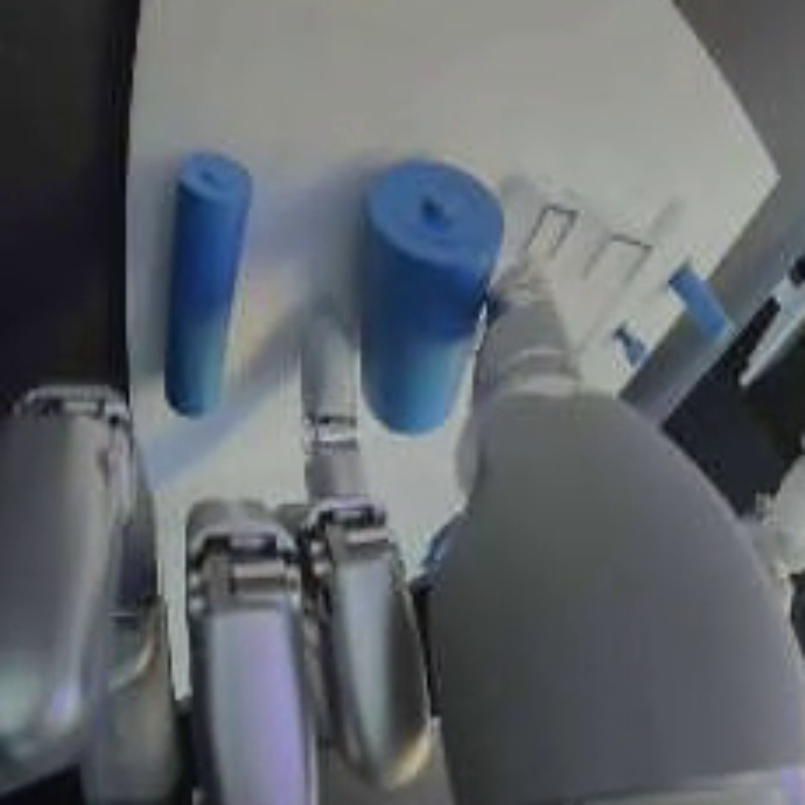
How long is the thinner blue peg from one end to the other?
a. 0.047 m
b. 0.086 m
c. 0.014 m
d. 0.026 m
a
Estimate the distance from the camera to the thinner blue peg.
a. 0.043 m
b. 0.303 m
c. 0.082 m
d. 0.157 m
c
